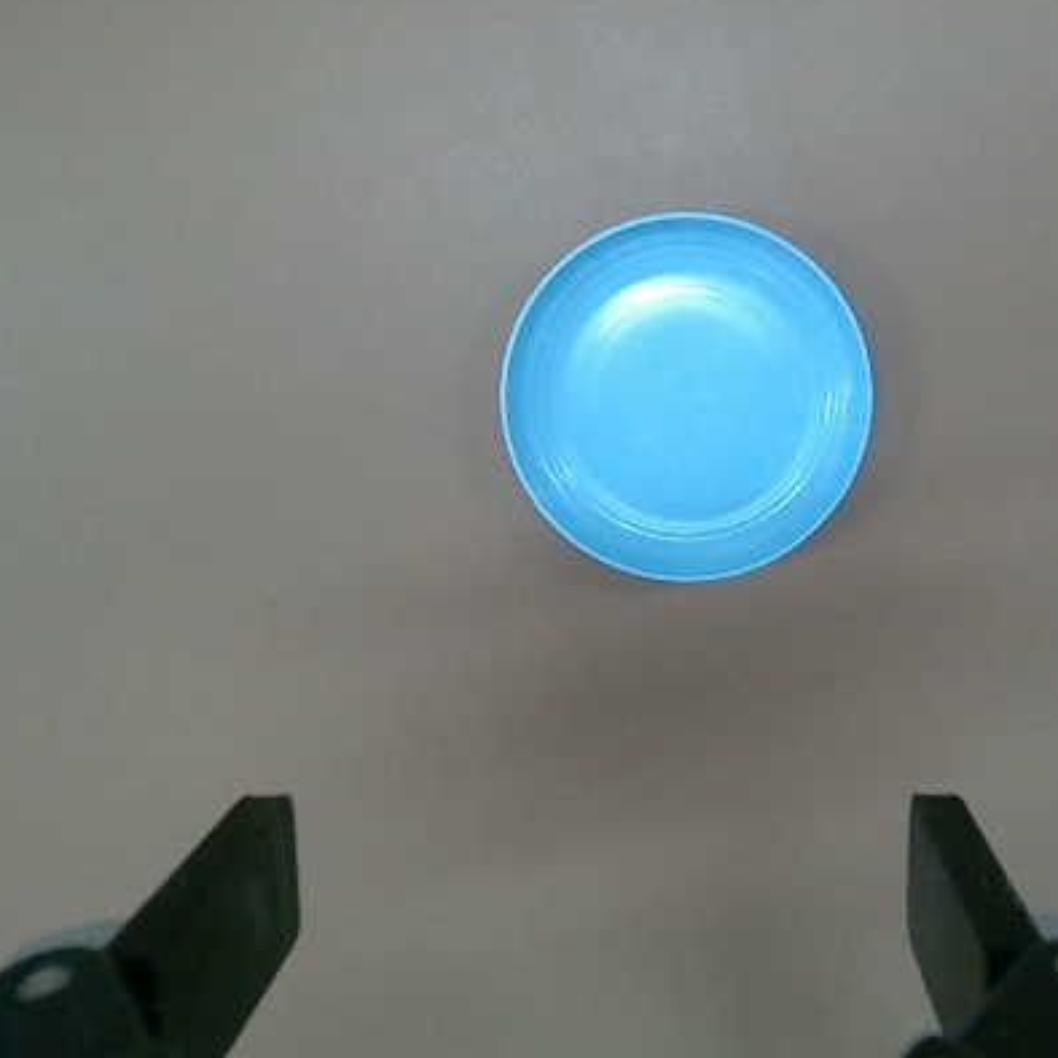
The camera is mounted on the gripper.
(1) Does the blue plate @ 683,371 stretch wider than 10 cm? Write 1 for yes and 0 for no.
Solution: 1
